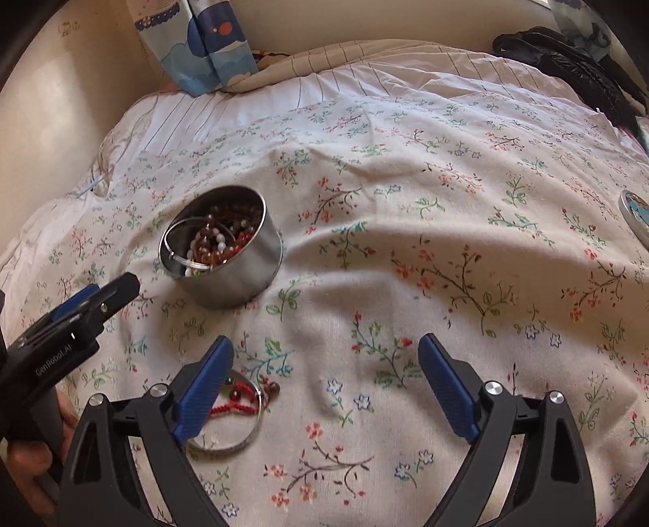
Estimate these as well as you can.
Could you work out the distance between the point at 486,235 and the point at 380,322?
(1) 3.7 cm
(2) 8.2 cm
2
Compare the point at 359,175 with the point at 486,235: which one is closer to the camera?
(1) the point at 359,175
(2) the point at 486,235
2
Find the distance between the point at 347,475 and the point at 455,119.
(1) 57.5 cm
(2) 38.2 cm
2
